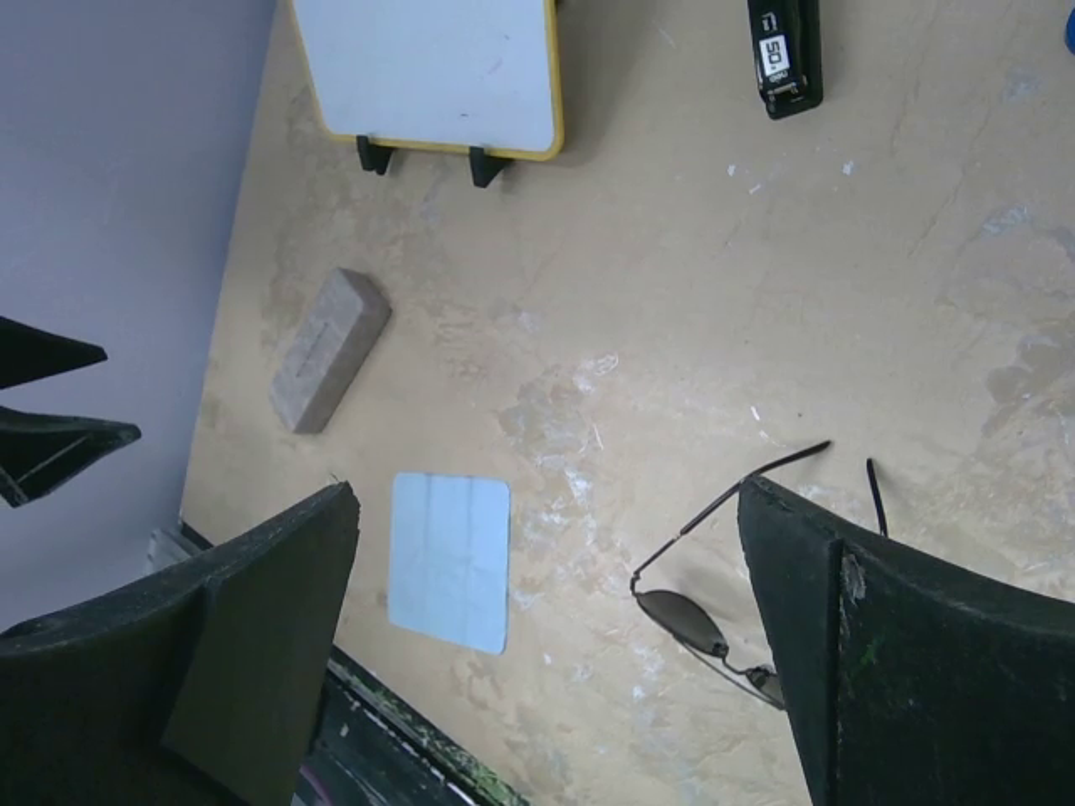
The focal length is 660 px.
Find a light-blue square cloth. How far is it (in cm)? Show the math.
Location: (449, 519)
Opposite edges: (446, 640), (452, 476)
Span in pixels = sqrt((452 - 446)^2 + (640 - 476)^2) = 164 px
True span: about 13.8 cm
Distance from the camera = focal length * true span / span in pixels = 660 * 13.8 / 164 = 55.5 cm
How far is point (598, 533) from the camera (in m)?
0.47
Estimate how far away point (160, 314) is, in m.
0.78
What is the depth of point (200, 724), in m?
0.09
